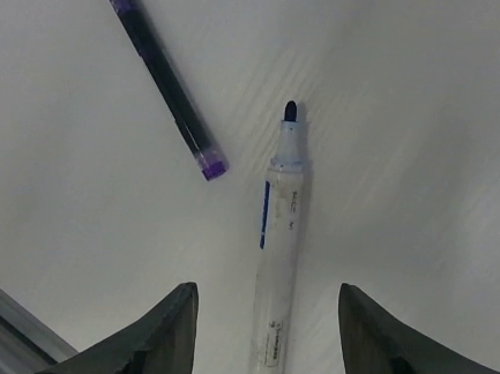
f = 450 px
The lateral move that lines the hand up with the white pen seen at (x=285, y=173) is 0.007 metres right.
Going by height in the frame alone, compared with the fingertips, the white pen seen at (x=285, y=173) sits higher.
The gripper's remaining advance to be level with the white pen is 0.051 metres.
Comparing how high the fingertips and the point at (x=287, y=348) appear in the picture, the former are higher.
